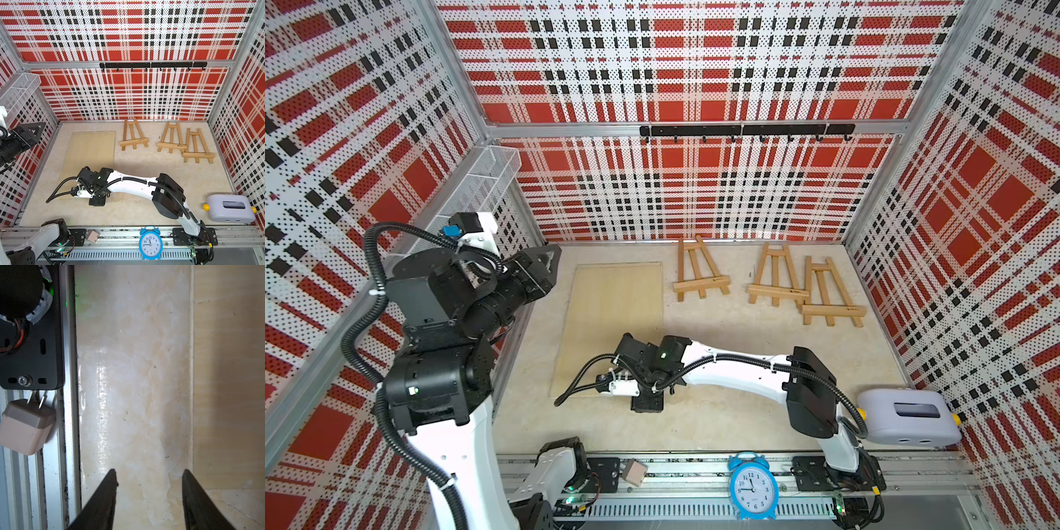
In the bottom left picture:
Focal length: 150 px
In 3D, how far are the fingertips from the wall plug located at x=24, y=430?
About 14.3 centimetres.
